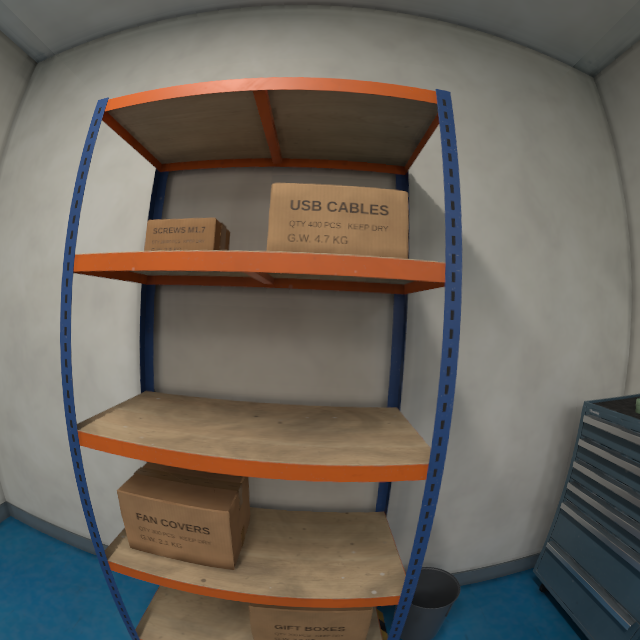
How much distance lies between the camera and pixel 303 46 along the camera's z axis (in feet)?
3.51

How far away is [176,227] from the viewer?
769 millimetres

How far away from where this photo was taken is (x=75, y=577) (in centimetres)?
90.5

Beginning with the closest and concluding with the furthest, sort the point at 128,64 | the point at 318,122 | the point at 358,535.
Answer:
1. the point at 318,122
2. the point at 358,535
3. the point at 128,64

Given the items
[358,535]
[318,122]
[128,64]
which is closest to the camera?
[318,122]

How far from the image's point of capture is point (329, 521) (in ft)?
3.38

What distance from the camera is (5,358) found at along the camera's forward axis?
3.568 ft

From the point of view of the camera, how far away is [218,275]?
104.6cm

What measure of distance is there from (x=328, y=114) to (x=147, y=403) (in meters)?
1.00

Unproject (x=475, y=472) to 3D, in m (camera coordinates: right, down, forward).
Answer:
(0.614, 0.602, 1.122)

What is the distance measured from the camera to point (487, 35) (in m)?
1.07

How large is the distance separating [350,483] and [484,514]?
2.068 feet

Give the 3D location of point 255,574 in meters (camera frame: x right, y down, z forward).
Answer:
(-0.180, 0.710, 0.729)

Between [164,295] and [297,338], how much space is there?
49.9 centimetres

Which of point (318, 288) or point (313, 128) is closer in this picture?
point (313, 128)

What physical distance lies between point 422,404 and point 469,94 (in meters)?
1.28

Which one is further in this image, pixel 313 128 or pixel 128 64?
pixel 128 64

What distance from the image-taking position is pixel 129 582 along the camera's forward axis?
1.01 meters

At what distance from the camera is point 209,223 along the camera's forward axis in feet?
2.53

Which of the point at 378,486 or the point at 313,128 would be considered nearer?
the point at 313,128

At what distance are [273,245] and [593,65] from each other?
2041 mm

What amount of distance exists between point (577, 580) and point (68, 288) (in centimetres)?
190.8

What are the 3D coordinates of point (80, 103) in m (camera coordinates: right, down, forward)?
(-1.145, -1.035, 1.061)
